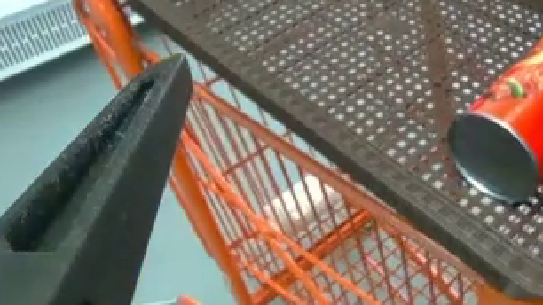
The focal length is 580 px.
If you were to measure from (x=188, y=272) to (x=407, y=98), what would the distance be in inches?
40.56

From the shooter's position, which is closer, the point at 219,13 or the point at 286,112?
the point at 286,112

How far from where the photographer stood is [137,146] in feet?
0.36

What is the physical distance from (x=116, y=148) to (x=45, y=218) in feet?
0.06

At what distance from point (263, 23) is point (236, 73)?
0.17 m

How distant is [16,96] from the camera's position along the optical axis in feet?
6.11

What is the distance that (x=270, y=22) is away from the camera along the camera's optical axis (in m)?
0.56

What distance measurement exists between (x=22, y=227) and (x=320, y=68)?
42.4 cm

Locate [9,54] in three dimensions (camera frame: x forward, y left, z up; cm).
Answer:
(185.3, 74.2, 28.9)

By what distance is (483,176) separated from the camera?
14.95 inches

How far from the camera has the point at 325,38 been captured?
531mm

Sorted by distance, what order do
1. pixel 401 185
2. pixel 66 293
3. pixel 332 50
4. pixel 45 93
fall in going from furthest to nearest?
1. pixel 45 93
2. pixel 332 50
3. pixel 401 185
4. pixel 66 293

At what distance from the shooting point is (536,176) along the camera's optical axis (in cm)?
34.5

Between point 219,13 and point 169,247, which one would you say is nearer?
point 219,13

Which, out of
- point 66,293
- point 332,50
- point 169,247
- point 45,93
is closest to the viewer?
point 66,293

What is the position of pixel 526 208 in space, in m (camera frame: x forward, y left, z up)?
(0.368, -0.168, -0.038)

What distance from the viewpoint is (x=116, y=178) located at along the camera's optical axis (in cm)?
10.1

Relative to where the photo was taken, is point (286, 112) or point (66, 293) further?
point (286, 112)

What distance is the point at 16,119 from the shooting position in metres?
1.79

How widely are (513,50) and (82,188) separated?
461 mm

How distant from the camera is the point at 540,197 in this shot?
368 mm

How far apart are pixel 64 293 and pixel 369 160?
0.873 ft

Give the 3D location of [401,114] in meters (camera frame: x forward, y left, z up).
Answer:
(0.449, -0.103, 0.029)
